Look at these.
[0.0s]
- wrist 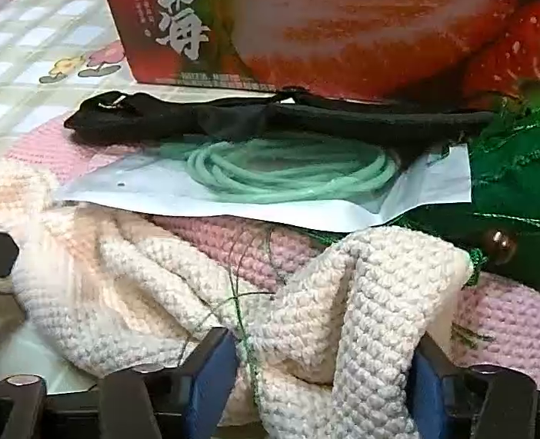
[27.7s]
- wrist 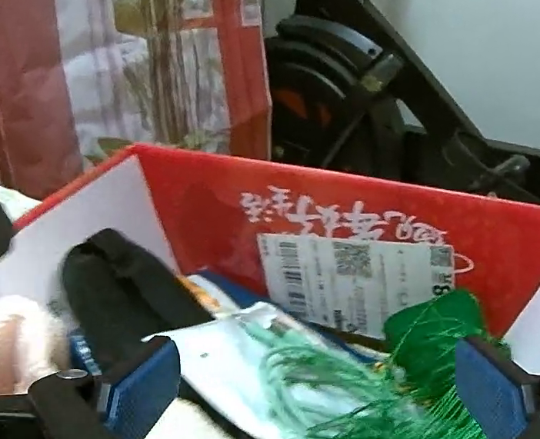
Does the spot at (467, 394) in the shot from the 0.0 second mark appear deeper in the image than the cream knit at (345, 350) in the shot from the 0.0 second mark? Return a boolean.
False
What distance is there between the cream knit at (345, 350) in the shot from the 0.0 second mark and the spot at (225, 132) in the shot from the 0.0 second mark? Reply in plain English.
14.4 centimeters
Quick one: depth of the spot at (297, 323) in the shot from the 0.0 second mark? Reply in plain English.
About 13.8 centimeters.
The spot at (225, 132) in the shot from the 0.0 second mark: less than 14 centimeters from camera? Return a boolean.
False
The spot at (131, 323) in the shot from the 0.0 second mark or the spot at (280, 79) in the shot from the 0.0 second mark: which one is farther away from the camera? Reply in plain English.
The spot at (280, 79) in the shot from the 0.0 second mark is further.
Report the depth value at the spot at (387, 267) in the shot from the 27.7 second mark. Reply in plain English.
Somewhere near 34.8 centimeters.
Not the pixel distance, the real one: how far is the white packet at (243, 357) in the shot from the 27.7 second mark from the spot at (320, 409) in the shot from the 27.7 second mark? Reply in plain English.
~5.0 centimeters
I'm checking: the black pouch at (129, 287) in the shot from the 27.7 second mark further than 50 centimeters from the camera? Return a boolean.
False
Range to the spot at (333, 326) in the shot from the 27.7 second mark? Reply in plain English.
Maybe 38.8 centimeters.
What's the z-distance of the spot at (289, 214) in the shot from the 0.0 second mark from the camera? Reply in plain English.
That's 18.4 centimeters.
